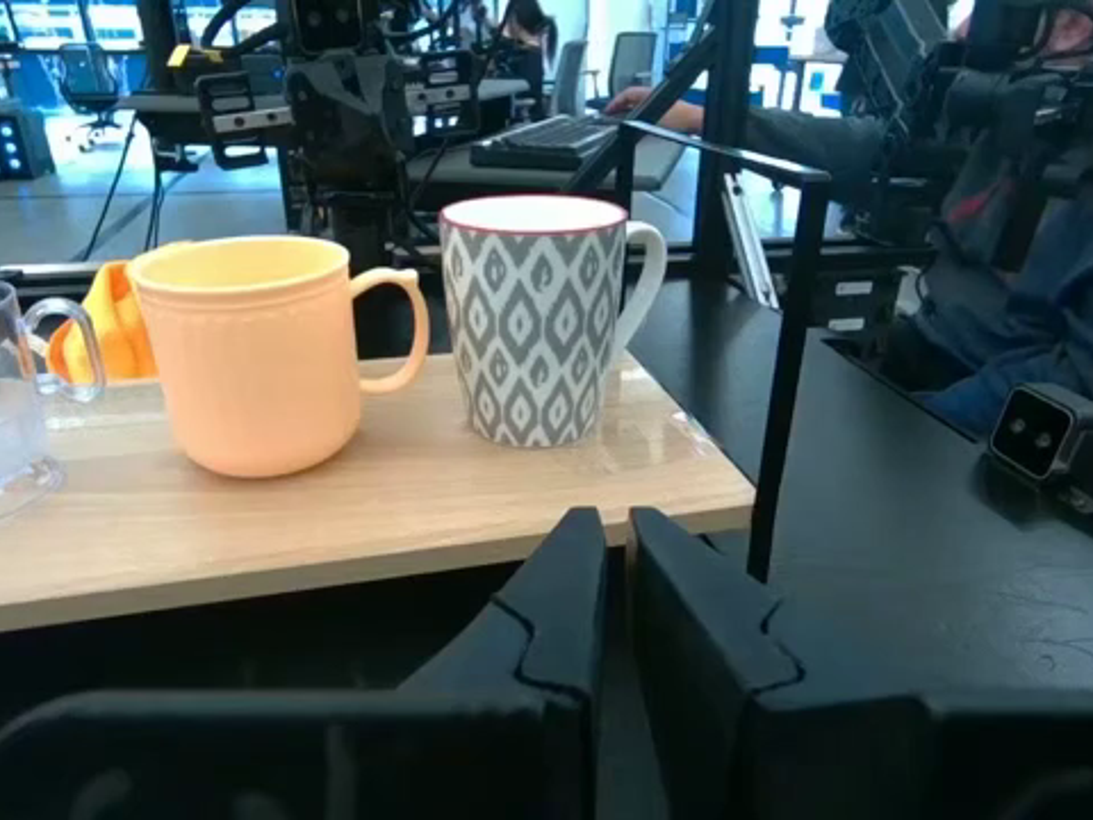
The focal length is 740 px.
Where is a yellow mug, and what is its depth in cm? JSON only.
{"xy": [258, 345], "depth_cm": 28.9}
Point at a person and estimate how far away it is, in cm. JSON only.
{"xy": [1089, 251], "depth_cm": 64.6}
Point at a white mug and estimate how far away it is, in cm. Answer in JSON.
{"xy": [540, 317], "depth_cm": 31.5}
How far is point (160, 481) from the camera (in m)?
0.322
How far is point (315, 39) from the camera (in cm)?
49.0
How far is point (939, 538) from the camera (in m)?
0.372
